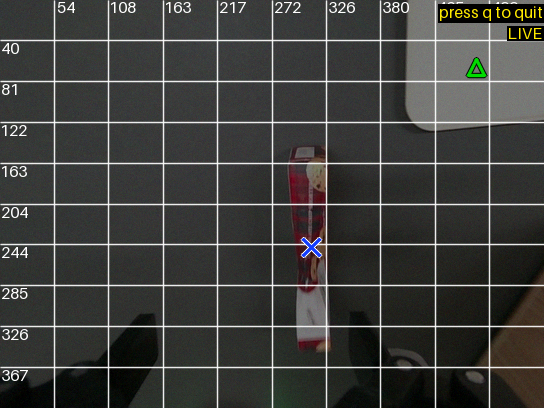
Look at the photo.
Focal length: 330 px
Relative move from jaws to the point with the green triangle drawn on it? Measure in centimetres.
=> 23.8 to the right; 17.3 up; 23.1 forward
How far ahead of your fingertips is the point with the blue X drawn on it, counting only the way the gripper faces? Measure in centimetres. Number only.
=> 17.6
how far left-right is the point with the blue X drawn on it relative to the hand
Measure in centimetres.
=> 5.1 to the right
